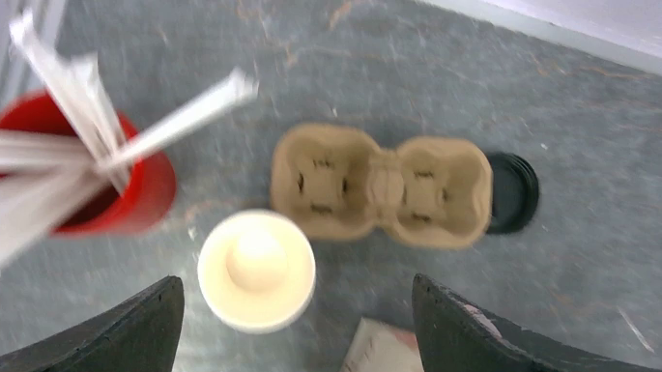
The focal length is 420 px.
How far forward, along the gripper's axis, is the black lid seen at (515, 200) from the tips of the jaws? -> 9.7 inches
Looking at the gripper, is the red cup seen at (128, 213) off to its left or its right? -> Left
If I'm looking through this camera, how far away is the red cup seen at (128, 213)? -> 12.5 inches
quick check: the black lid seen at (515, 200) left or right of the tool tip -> Right
